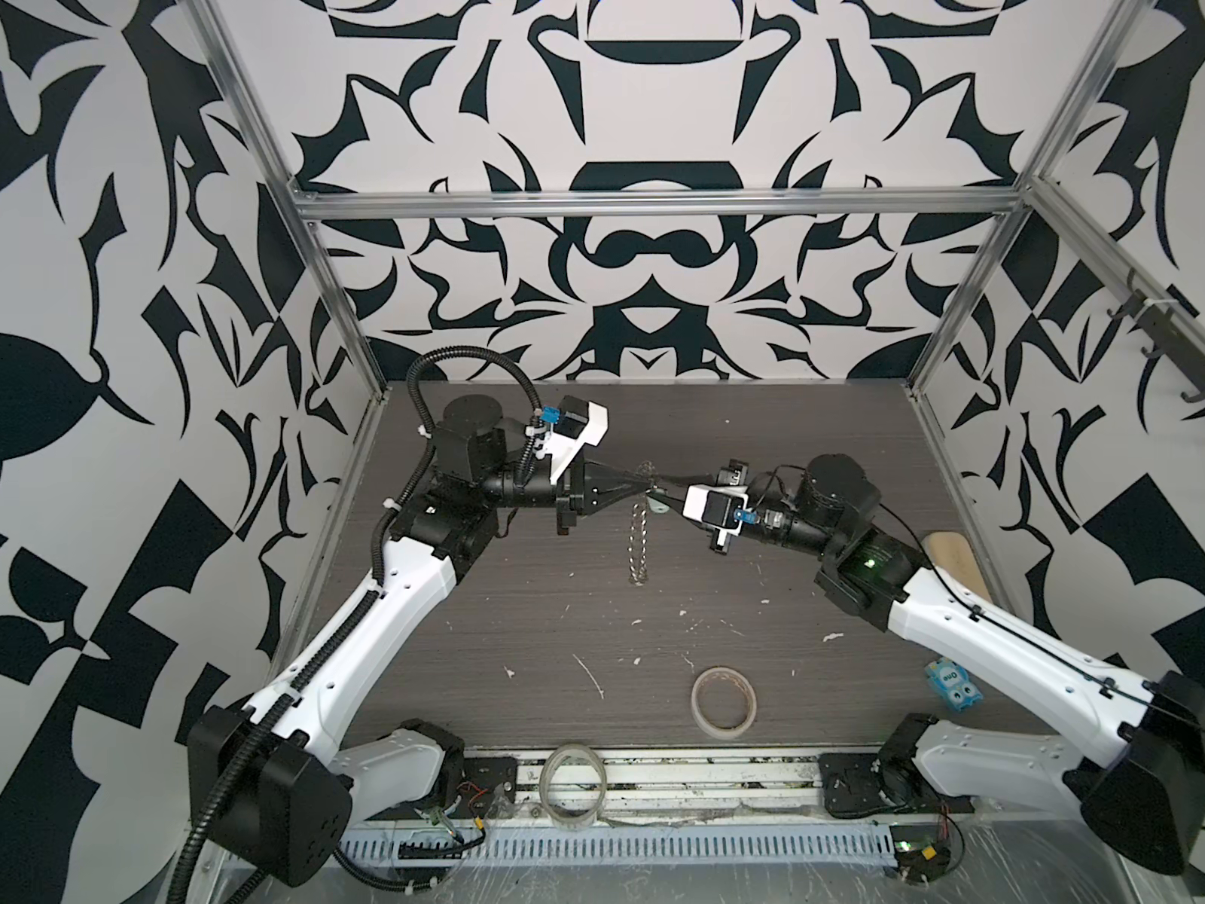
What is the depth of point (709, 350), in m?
1.218
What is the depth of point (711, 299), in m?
1.119
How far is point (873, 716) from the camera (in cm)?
81.9
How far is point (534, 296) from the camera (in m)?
1.108
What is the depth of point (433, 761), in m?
0.632
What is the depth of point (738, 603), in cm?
92.5
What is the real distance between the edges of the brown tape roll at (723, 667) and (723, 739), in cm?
9.5
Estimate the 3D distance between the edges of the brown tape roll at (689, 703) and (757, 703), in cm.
10.0
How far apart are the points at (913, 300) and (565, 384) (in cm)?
72.9
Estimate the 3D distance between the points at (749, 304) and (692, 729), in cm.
76.5
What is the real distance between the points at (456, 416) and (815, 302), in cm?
83.5
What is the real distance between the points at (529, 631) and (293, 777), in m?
0.525
